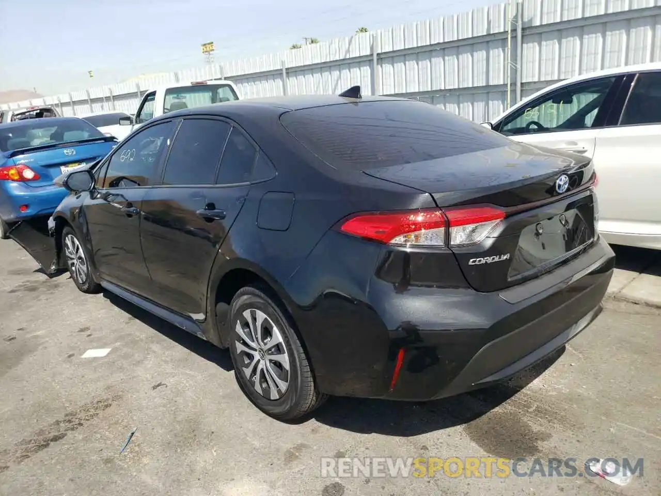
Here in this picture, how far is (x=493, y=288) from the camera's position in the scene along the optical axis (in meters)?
2.38

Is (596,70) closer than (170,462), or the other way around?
(170,462)

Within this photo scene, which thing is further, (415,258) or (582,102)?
(582,102)

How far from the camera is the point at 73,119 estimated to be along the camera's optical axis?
330 inches

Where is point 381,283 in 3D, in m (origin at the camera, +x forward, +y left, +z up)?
(2.30, -0.21, -0.15)

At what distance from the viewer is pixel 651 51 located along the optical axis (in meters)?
7.40

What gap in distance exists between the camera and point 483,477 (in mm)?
2469

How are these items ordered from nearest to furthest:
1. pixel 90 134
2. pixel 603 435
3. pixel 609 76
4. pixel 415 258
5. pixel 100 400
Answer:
1. pixel 415 258
2. pixel 603 435
3. pixel 100 400
4. pixel 609 76
5. pixel 90 134

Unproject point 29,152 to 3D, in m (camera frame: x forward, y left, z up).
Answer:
(6.54, 3.57, 1.14)

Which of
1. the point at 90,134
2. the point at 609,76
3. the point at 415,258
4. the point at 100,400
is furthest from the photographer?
the point at 90,134

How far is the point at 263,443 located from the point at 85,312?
285 cm

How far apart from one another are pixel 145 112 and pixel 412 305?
32.3ft

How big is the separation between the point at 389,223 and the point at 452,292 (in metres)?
0.39

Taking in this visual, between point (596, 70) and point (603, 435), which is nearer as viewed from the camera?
point (603, 435)

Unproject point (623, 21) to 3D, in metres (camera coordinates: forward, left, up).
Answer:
(7.59, -4.03, 3.12)

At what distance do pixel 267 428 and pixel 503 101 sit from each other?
7961 millimetres

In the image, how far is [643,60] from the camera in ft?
24.7

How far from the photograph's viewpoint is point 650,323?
386 centimetres

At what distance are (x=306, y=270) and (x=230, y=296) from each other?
80 centimetres

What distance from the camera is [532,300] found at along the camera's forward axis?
245 cm

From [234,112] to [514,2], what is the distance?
7091mm

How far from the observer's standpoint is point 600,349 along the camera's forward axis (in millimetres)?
3549

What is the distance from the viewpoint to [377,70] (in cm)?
1139
